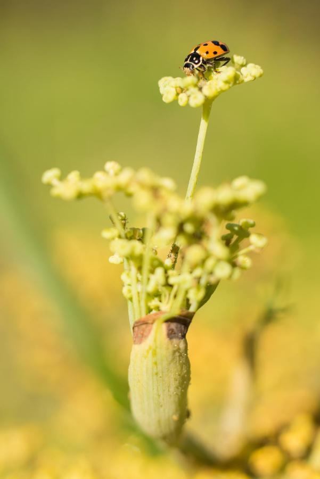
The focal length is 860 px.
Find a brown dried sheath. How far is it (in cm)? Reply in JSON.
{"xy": [160, 374], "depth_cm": 8.1}
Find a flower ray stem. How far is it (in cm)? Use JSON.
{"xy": [195, 167], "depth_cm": 7.8}
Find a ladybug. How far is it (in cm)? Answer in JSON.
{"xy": [205, 57], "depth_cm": 9.8}
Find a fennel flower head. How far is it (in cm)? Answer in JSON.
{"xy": [208, 83], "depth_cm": 8.1}
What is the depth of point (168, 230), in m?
0.073
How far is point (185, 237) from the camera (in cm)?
7.4
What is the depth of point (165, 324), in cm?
7.9
